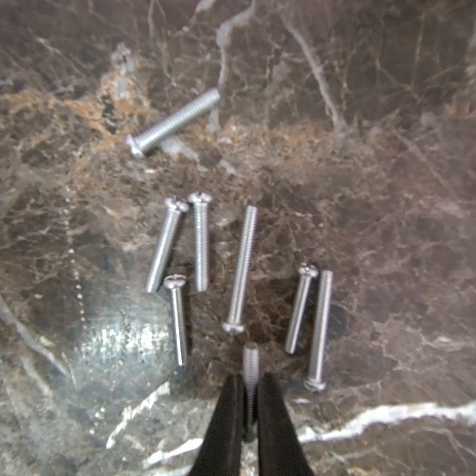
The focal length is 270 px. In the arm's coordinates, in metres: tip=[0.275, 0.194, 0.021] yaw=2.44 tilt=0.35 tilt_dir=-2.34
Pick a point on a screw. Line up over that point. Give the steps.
Screw: pixel (141, 142)
Where the gripper would land: (247, 391)
Gap right in the image ≈ -0.035 m
Gap up in the image ≈ 0.080 m
Image right, in the arm's axes = (cos(yaw), sin(yaw)) = (cos(2.44), sin(2.44)) = (-0.764, 0.645)
Image up, in the arm's axes = (-sin(yaw), cos(yaw)) = (-0.645, -0.764)
Move = gap right · image right + gap up · image up = -0.035 · (-0.764, 0.645) + 0.080 · (-0.645, -0.764) = (-0.025, -0.084) m
New position = tip + move = (0.275, 0.194) + (-0.025, -0.084) = (0.250, 0.110) m
Length of the move = √((-0.025)² + (-0.084)²) = 0.088 m
Lined up already (within 0.02 m)? 0.088 ≥ 0.02, so no
